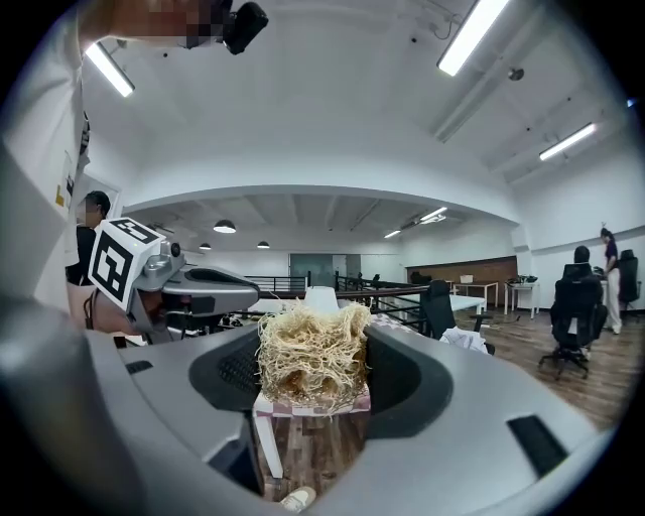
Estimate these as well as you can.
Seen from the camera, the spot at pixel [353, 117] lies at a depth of 177 centimeters.
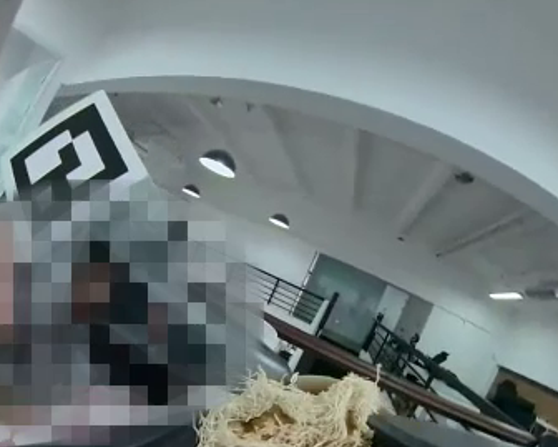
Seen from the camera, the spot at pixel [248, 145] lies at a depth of 589 centimeters.
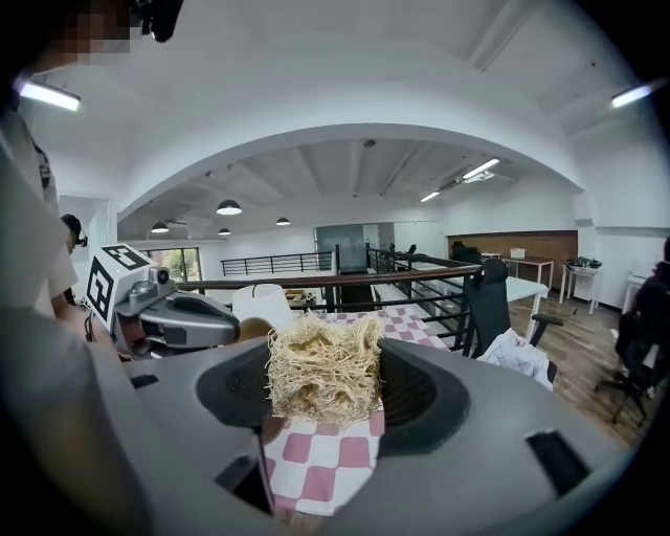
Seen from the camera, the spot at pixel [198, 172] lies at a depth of 125 centimeters.
